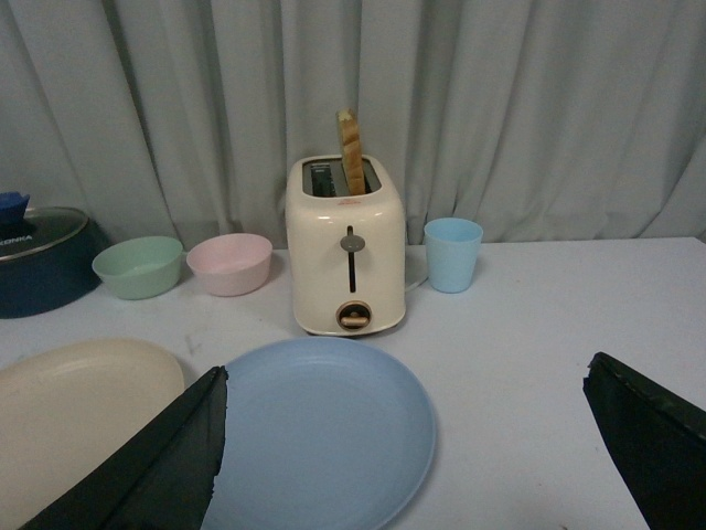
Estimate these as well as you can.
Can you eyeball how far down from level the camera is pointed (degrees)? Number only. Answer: 29
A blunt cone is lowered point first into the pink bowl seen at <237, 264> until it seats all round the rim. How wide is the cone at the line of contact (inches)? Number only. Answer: 4.3
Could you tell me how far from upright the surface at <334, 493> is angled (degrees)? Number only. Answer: 89
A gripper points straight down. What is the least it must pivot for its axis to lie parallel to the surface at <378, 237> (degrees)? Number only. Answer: 4
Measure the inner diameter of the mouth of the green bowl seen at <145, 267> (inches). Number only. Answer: 4.4
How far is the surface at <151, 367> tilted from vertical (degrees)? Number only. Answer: 57
